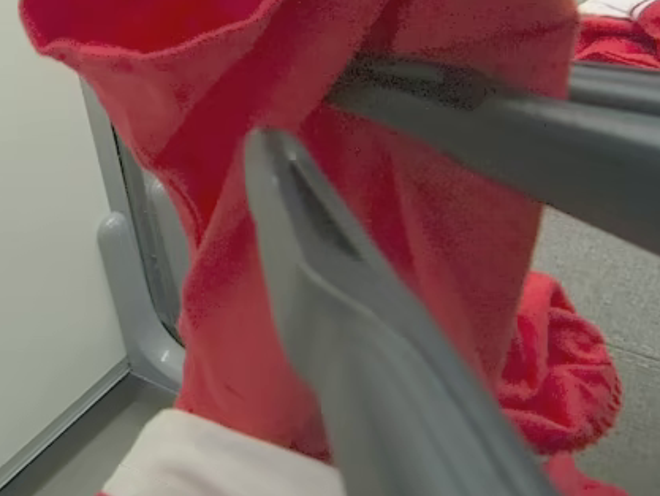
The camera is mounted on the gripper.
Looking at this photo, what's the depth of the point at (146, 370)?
approximately 0.83 metres
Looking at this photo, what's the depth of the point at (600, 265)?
approximately 0.46 metres
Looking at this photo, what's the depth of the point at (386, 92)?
approximately 0.14 metres
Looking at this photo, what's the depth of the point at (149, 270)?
approximately 0.85 metres
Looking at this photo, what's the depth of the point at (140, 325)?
approximately 0.83 metres
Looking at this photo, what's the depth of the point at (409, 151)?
approximately 0.16 metres
